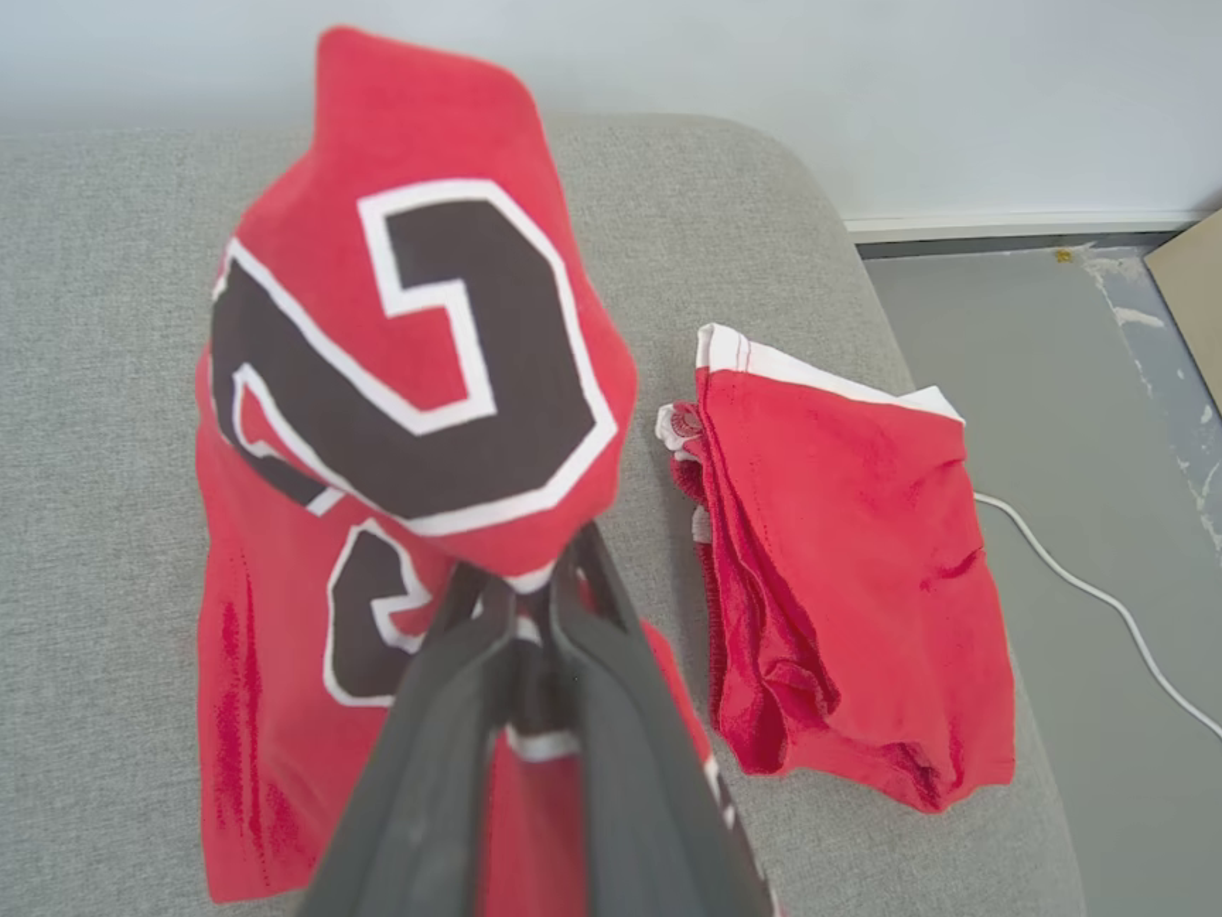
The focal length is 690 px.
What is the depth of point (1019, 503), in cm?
77.6
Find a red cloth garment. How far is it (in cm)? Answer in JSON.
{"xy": [862, 691], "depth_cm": 22.0}
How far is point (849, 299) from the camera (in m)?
0.358
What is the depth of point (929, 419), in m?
0.296
